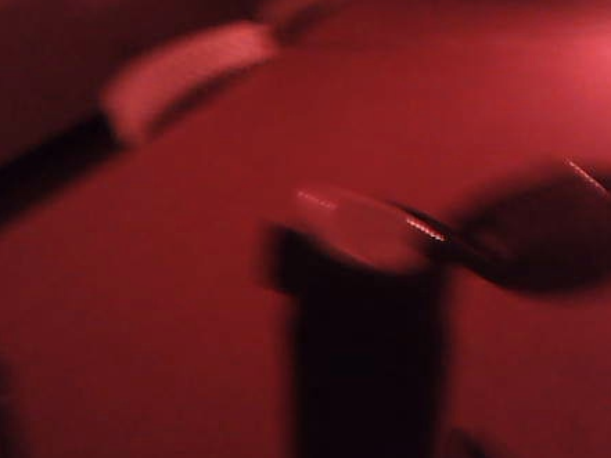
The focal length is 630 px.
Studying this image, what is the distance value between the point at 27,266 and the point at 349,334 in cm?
49.6

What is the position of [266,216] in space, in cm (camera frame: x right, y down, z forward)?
(-4.2, -1.3, 67.7)

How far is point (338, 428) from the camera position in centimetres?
24.8

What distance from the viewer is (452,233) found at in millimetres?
218

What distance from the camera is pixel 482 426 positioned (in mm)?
416

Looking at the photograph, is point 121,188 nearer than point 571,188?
No

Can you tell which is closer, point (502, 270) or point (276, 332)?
point (502, 270)

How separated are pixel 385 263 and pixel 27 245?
0.553m

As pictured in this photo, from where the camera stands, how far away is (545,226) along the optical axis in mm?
193

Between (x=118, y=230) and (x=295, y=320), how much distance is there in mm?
482

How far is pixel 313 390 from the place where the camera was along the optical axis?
0.798ft

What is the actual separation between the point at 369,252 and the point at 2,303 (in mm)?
471

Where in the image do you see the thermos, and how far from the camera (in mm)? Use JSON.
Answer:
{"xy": [363, 382], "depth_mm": 233}

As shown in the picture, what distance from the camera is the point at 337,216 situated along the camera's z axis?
231mm

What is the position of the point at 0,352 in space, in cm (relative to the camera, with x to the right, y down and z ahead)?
(-24.9, 10.1, 51.2)

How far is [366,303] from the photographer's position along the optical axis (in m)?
0.213

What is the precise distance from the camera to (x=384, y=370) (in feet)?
0.751

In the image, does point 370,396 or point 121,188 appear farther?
point 121,188
